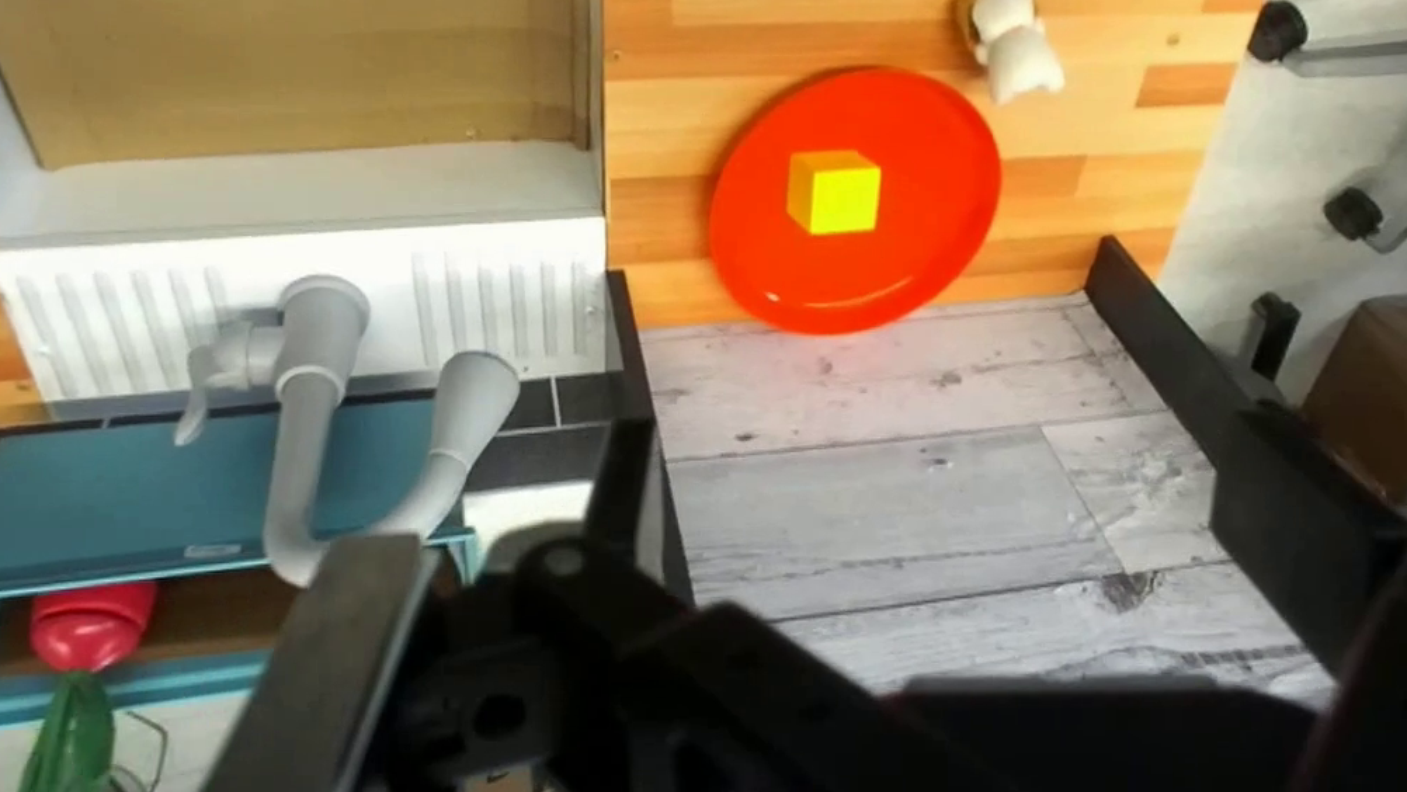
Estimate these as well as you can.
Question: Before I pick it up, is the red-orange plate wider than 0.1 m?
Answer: Yes.

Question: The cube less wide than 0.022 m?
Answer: No.

